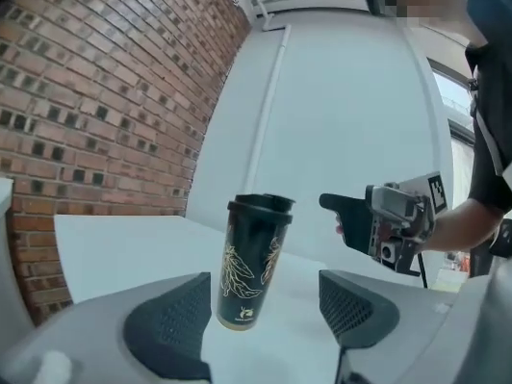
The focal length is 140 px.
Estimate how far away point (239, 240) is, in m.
0.158
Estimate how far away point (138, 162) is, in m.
0.504
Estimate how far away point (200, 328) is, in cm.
6.9
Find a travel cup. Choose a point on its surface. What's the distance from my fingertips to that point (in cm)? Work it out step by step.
Where the fingertips would meet: at (273, 268), depth ≈ 11.0 cm
Travel cup: at (251, 268), depth ≈ 15.9 cm
Forward = object depth - fingertip depth = 15.9 - 11.0 = 4.9 cm
Right of the fingertips ≈ -2.1 cm
Down from the fingertips ≈ 2.4 cm
Total distance = √(forward² + right² + down²) = √(4.9² + (-2.1)² + 2.4²) = 5.8 cm
